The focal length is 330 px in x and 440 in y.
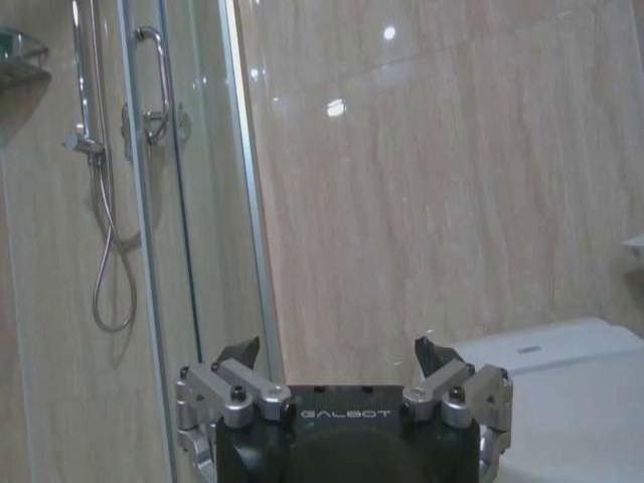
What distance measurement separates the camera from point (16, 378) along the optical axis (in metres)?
1.090

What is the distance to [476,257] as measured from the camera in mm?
885

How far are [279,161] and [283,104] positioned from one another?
5.20 inches

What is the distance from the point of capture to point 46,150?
1.111 meters

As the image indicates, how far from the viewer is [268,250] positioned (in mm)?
946

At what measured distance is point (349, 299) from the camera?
90.7cm

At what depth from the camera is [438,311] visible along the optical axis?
0.882 metres

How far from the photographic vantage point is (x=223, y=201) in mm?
800

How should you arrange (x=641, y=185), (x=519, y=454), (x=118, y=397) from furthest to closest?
(x=118, y=397), (x=641, y=185), (x=519, y=454)

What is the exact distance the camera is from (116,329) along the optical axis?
1026mm

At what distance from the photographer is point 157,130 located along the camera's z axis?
0.575 metres

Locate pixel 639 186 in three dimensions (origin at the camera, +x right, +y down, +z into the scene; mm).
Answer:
(828, -114, 839)

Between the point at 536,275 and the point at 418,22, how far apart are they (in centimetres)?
62.3

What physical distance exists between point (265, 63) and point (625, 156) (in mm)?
1014

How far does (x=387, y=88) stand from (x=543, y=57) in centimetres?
43.3

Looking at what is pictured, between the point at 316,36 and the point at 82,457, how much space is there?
1.225m

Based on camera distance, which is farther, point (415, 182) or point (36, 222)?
point (36, 222)

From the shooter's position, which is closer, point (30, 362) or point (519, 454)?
point (519, 454)

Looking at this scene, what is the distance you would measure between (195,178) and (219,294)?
0.184 meters

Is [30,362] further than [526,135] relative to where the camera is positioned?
Yes

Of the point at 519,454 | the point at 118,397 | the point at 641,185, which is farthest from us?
the point at 118,397

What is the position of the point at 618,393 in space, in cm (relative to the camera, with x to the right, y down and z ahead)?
(45.7, 17.2, 49.6)

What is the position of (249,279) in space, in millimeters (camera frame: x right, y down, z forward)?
(-196, 69, 881)
